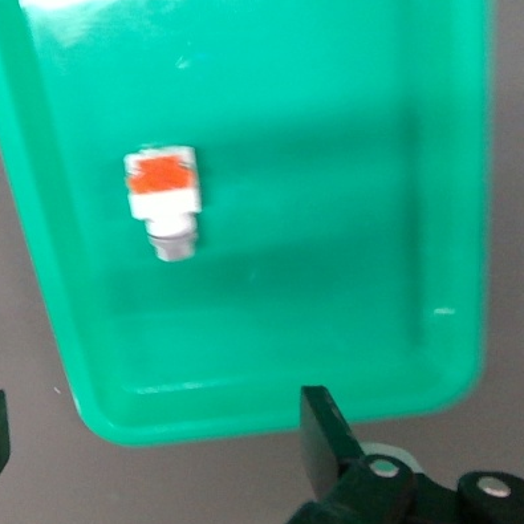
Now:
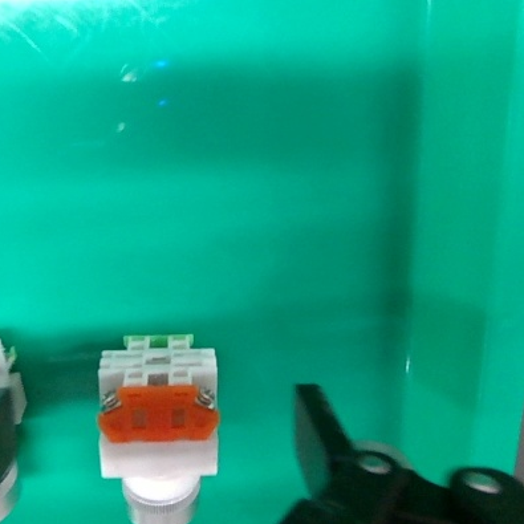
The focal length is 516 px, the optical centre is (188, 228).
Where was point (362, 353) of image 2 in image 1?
[396, 157]
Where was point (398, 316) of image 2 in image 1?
[416, 131]
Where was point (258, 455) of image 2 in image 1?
[334, 232]
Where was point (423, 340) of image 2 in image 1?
[431, 141]
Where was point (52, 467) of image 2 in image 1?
[209, 244]
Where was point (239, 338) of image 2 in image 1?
[322, 150]
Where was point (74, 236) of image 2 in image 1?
[229, 88]
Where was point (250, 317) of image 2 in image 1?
[328, 135]
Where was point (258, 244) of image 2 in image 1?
[332, 88]
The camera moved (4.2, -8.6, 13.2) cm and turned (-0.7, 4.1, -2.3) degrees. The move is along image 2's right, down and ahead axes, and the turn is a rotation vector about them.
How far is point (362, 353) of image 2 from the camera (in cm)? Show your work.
Same point in image 1: (396, 157)
Lens distortion: small
Without the rotation = (396, 157) rotated by (0.7, -4.1, 2.3) degrees = (357, 160)
Disparity in y = 160 - 353 = -193 px
Pixels from centre = 160 - 228 = -68 px
Depth = (focal length * move down - pixels from centre * move ahead) / disparity = (516 * (-8.6) - (-68) * 13.2) / (-193) = (-4437.6 - (-897.6)) / (-193) = -3540 / (-193) = 18.3 cm
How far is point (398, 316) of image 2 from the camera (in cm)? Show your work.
Same point in image 1: (416, 131)
Lens distortion: small
Without the rotation = (416, 131) rotated by (0.7, -4.1, 2.3) degrees = (377, 136)
Disparity in y = 136 - 316 = -180 px
Pixels from centre = 136 - 228 = -92 px
Depth = (focal length * move down - pixels from centre * move ahead) / disparity = (516 * (-8.6) - (-92) * 13.2) / (-180) = (-4437.6 - (-1214.4)) / (-180) = -3223.2 / (-180) = 17.9 cm
